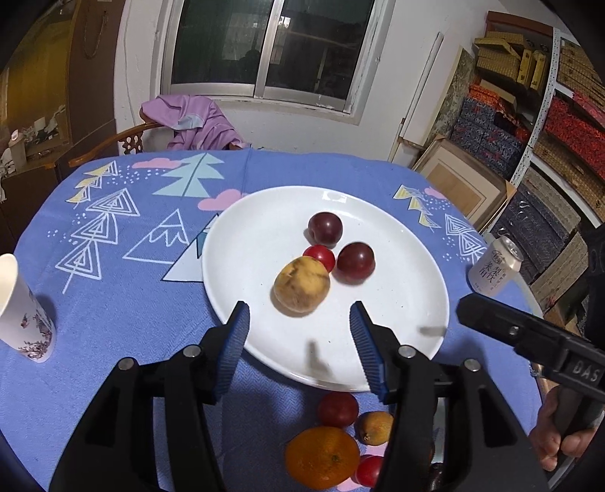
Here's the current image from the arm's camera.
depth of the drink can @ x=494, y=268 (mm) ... 244
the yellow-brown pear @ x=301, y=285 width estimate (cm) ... 4.1
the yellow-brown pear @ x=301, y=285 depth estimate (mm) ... 182
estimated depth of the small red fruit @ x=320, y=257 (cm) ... 21.5
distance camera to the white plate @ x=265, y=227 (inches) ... 10.4
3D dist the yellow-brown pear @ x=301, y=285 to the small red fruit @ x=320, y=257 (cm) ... 4.3
